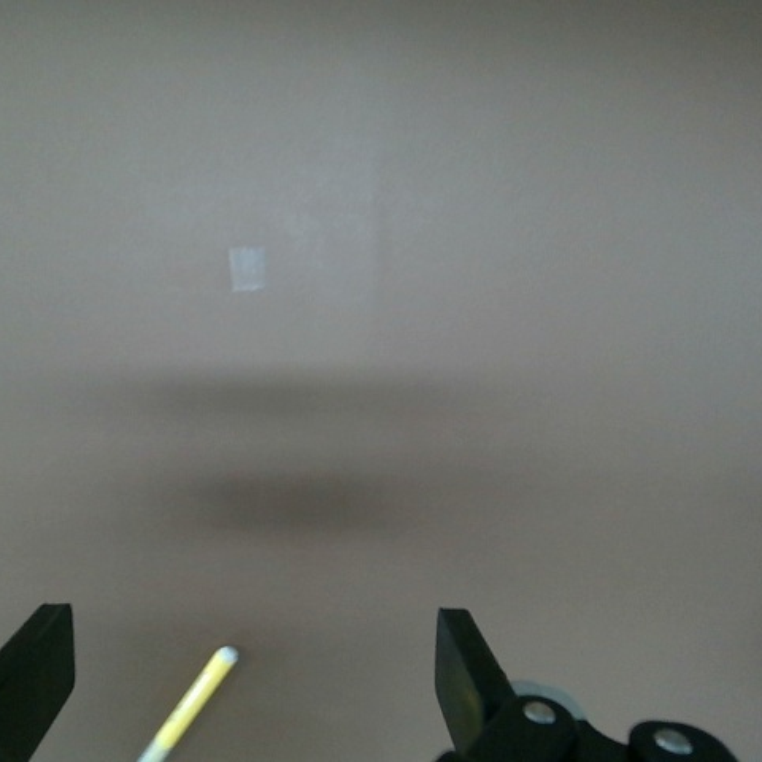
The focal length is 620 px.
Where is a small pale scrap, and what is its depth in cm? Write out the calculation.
Pixel: (246, 257)
Edges: (246, 248), (246, 291)
Span in the image = 291 − 248 = 43 px
Physical span ≈ 3.0 cm
Distance = focal length × physical span / span in the image = 620 × 3.0 / 43 = 43.3 cm
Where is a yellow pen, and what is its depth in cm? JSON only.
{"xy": [224, 658], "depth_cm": 48.1}
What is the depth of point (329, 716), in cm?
49.7
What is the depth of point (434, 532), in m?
0.470
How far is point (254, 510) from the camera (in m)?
0.470
